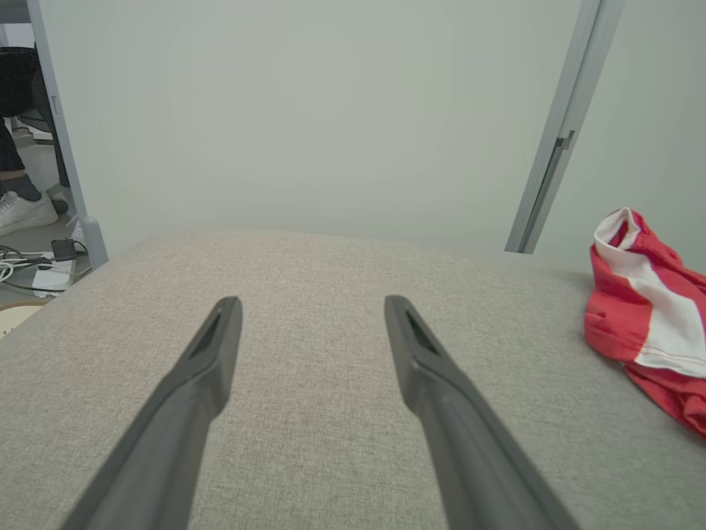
[request] Given the white shoe seen at 9,214 and the spot at 513,331, return the one closer to the camera.
[reply] spot at 513,331
[request] Given the spot at 307,94 and the spot at 223,205, return the one closer to the camera.
[reply] spot at 307,94
[request] Given the spot at 237,209 and the spot at 589,20, return the one closer to the camera.
[reply] spot at 589,20
